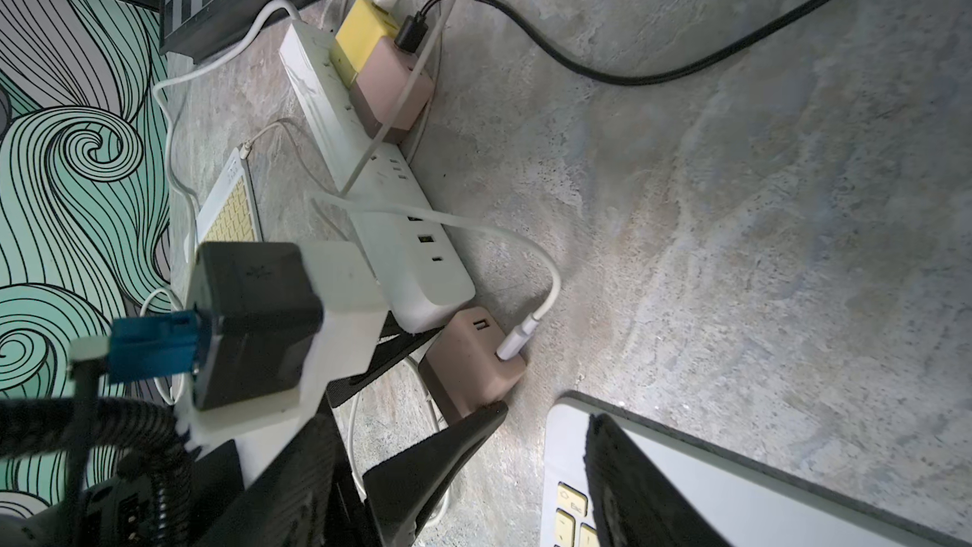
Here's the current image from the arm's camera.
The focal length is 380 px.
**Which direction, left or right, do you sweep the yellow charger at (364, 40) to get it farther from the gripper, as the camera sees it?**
Left.

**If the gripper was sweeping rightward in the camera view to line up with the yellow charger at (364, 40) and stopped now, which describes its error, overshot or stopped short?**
Overshot.

